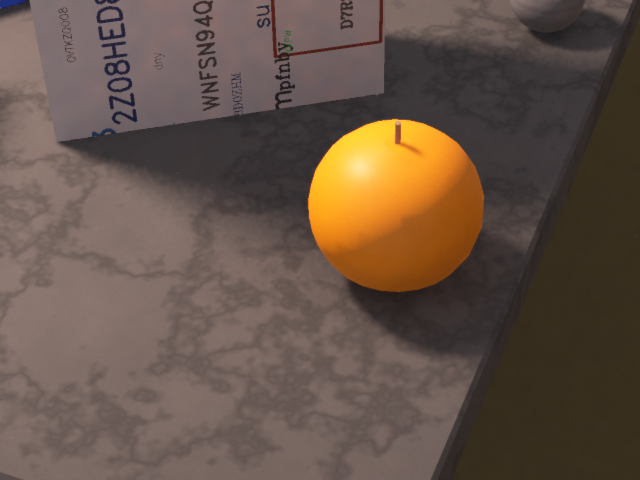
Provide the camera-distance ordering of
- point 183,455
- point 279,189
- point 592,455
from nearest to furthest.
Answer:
point 183,455
point 279,189
point 592,455

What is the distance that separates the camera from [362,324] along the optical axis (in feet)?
1.894

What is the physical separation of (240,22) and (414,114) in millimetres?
100

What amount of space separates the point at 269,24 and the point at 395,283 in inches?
6.32

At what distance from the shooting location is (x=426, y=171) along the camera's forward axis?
54.9 centimetres

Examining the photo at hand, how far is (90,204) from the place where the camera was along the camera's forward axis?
25.10 inches

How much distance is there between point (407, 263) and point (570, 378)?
99.2 centimetres

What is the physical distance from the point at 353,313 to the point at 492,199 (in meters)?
0.098

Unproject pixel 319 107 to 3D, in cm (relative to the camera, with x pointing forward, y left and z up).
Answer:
(68.9, 0.0, 6.7)

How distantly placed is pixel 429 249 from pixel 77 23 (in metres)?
0.203

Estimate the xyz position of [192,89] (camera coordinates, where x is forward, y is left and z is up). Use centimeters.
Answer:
(66.8, 6.2, 7.4)

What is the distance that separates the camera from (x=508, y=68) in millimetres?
711

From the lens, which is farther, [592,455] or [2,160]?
[592,455]

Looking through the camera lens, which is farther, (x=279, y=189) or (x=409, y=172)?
(x=279, y=189)

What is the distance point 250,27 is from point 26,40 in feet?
0.499

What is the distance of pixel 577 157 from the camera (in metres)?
0.681

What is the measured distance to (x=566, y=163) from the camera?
655mm

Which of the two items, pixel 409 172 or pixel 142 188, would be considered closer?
pixel 409 172

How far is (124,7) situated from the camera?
62.9 centimetres

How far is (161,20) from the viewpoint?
63.8 cm

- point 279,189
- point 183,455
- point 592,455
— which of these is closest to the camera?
point 183,455

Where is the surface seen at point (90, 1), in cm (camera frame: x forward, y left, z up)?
(62.3, 10.5, 10.9)

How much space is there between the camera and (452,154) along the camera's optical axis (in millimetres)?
561
